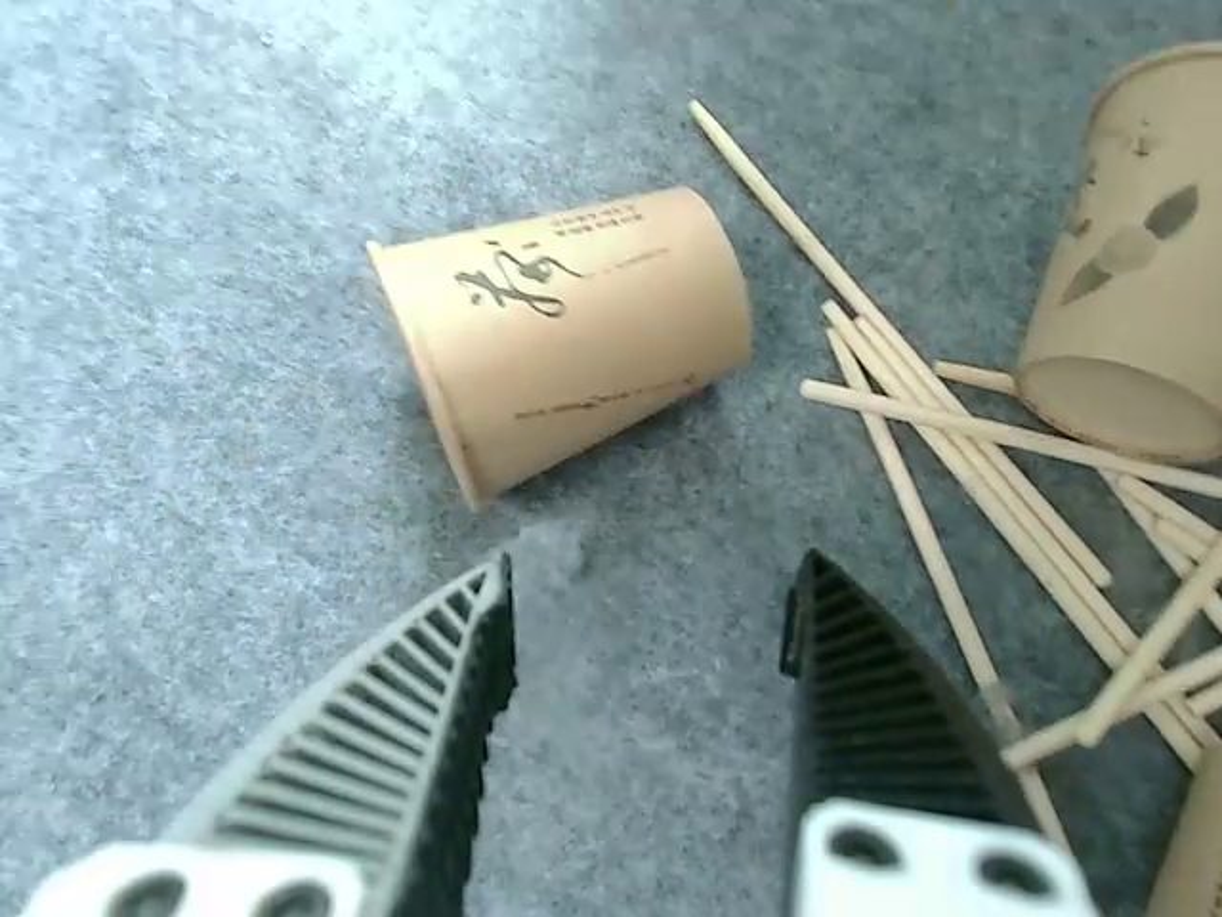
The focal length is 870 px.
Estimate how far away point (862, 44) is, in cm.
25.7
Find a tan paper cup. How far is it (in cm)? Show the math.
Pixel: (564, 323)
Endpoints: (419, 376), (736, 254)
Apparent size = √((736 − 419)² + (376 − 254)²) = 340 px
Actual size ≈ 7.6 cm
Depth = focal length × actual size / apparent size = 870 × 7.6 / 340 = 19.4 cm
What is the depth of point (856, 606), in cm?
11.3
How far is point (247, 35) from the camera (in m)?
0.24
